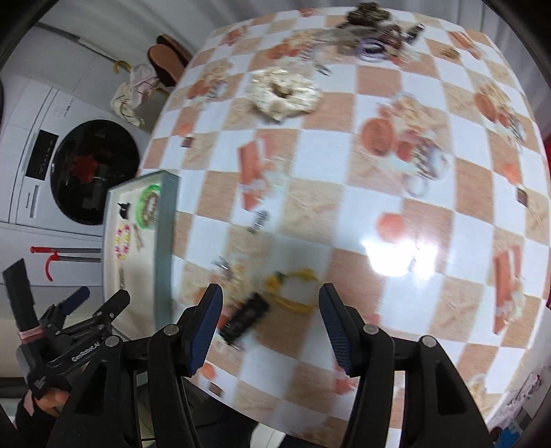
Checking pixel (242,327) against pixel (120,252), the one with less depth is pixel (242,327).
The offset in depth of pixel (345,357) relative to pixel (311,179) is -16.1 cm.
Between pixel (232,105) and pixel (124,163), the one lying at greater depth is pixel (124,163).
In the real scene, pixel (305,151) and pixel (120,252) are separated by 40.1 cm, point to point.
